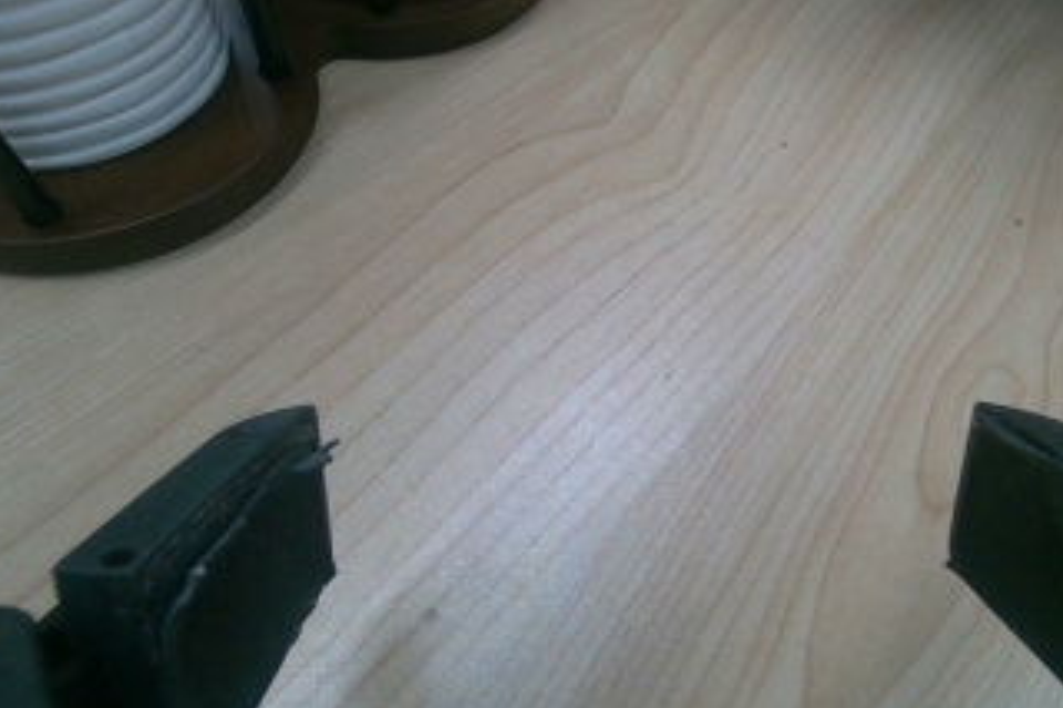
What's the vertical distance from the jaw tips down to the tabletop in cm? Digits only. 3.2
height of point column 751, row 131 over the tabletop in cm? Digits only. 0.0
